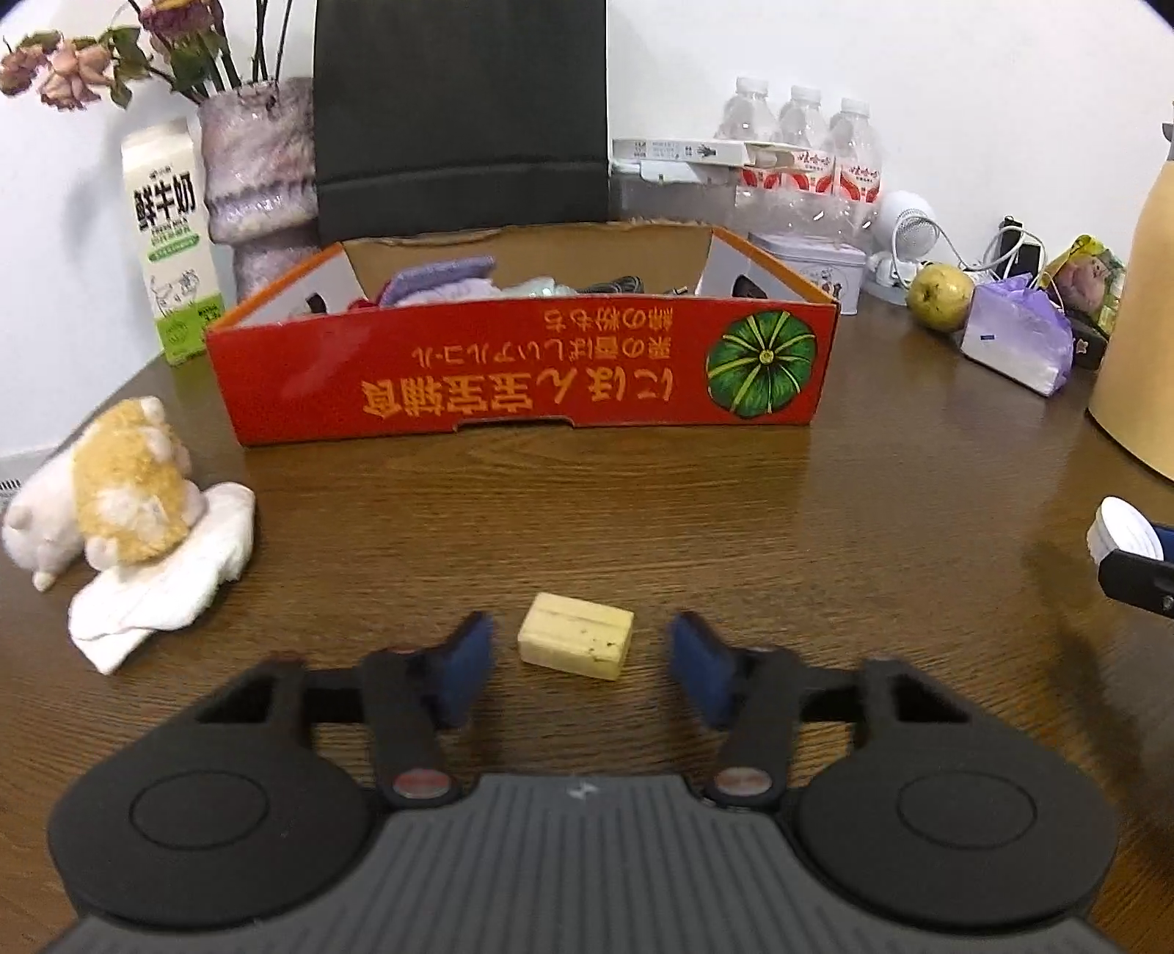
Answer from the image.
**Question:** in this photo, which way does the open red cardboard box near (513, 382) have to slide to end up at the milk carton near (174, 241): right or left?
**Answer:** left

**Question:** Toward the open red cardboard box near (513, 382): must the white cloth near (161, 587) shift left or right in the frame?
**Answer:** right

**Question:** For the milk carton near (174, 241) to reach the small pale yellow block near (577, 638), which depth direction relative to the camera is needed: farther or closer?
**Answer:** closer

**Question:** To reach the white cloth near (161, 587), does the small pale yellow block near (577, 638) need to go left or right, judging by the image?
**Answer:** left

